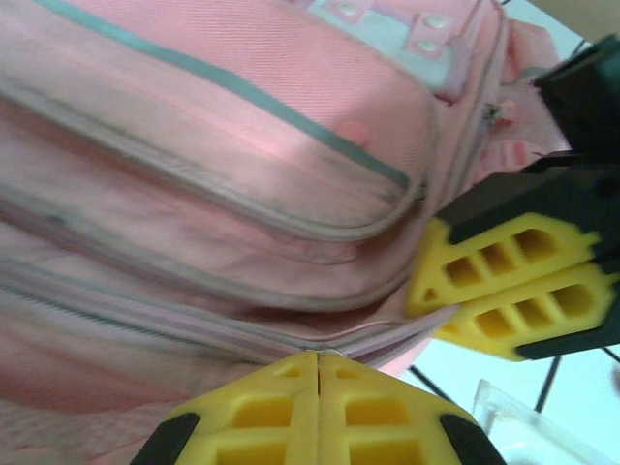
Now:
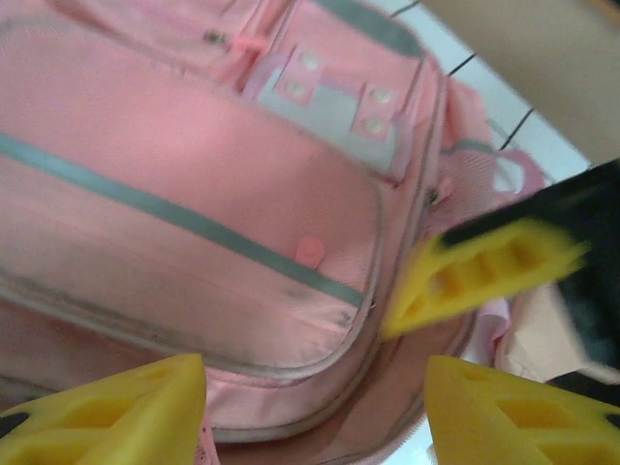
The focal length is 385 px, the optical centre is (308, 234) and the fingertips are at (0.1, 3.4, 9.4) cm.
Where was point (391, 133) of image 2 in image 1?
[446, 53]
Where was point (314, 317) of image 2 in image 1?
[355, 187]
